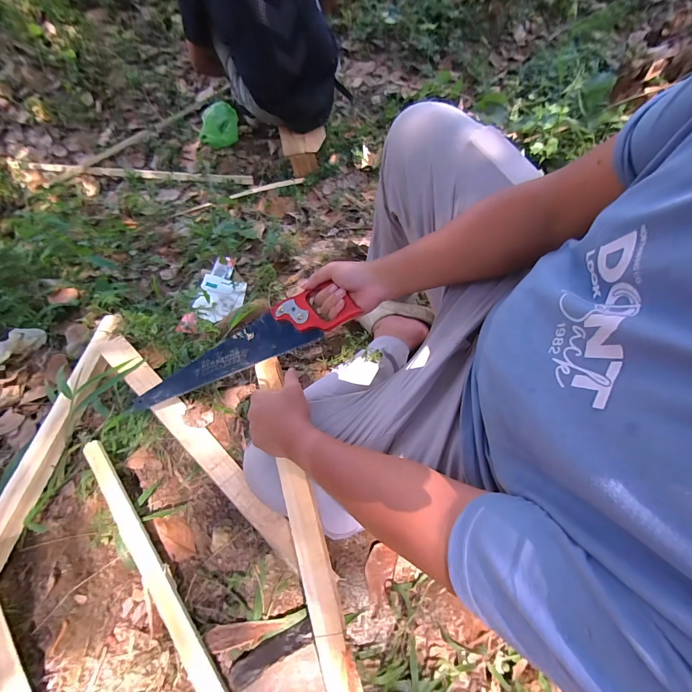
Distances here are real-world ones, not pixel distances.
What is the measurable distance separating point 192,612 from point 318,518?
0.276 meters

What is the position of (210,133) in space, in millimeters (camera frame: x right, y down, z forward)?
(-641, -1003, 1538)

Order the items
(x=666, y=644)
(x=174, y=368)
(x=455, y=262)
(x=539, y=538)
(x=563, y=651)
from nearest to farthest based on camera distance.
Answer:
(x=666, y=644), (x=563, y=651), (x=539, y=538), (x=455, y=262), (x=174, y=368)

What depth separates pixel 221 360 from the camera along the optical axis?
1.938ft

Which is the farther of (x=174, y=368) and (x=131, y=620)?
(x=174, y=368)

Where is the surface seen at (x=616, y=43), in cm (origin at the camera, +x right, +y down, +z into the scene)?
(139.5, -156.1, 167.8)

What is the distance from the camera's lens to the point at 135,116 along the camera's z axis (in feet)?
5.459

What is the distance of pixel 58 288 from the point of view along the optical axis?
0.949 metres

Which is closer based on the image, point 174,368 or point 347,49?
point 174,368

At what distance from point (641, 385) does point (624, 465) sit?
0.049 meters

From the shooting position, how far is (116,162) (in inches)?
62.57

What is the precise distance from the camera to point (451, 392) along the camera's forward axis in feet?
1.547

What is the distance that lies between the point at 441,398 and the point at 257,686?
47.8 cm

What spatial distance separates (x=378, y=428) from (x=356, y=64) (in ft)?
6.484

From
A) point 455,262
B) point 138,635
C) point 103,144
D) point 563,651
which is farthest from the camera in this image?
point 103,144

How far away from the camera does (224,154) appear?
62.82 inches

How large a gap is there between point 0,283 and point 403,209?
117.9 cm

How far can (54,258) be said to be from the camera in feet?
3.495

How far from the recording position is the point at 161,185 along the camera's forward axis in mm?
1515

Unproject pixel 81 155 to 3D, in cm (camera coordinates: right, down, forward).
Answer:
(-131.1, -94.4, 161.1)

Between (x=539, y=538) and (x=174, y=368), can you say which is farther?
(x=174, y=368)

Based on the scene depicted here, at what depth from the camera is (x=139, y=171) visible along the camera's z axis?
1572 millimetres

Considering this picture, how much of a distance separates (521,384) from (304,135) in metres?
1.507
